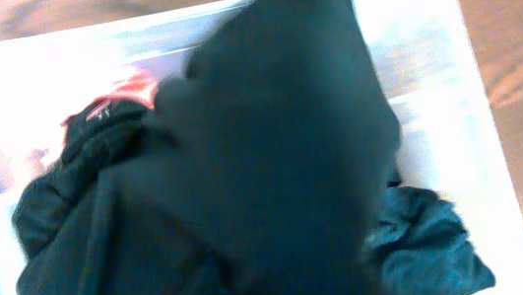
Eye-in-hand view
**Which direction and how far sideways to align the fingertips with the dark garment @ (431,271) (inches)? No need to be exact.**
Right by 5 in.

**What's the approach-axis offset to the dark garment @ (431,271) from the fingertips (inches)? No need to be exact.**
Roughly 5 in.

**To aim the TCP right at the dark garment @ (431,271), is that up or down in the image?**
Down.

